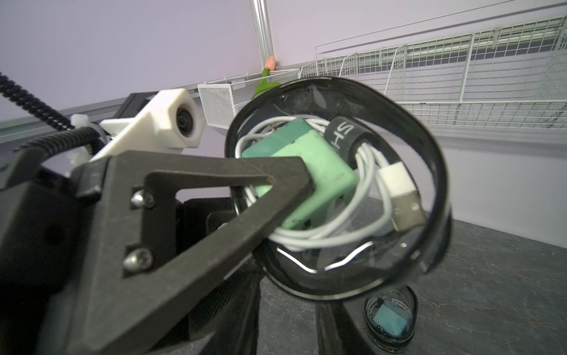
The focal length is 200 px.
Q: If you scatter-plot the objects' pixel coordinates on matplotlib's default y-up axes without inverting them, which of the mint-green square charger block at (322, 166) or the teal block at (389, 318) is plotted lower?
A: The mint-green square charger block
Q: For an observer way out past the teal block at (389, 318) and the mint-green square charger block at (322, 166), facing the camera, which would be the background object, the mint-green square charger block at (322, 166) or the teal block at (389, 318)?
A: The mint-green square charger block
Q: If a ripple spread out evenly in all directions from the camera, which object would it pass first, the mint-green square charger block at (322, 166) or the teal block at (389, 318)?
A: The mint-green square charger block
